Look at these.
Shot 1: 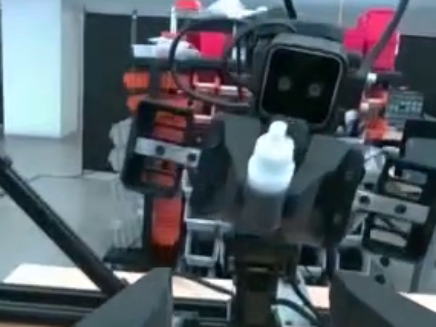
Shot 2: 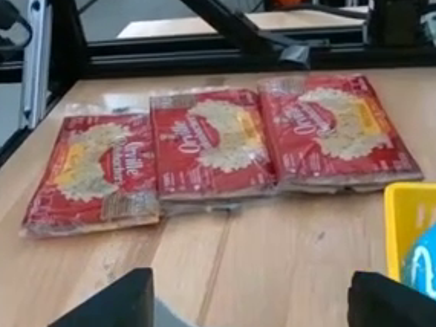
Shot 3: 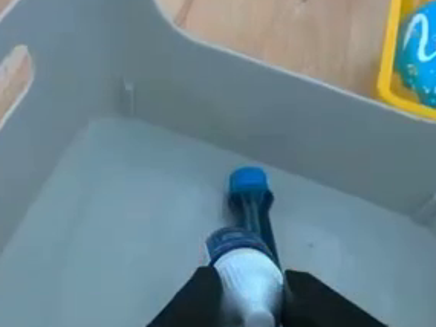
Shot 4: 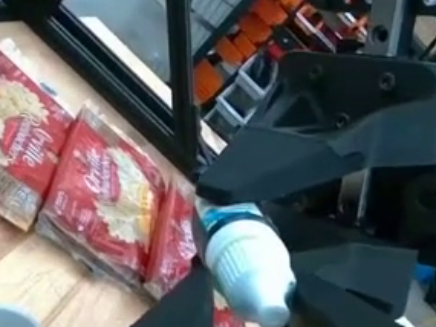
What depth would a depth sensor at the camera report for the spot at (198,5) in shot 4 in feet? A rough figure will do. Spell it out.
eight feet

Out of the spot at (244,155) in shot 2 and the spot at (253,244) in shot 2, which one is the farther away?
the spot at (244,155) in shot 2

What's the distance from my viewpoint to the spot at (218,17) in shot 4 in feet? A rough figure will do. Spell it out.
eight feet

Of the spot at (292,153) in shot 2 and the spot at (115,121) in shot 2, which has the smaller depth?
the spot at (292,153) in shot 2

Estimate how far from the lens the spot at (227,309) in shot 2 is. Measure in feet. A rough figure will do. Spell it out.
one foot

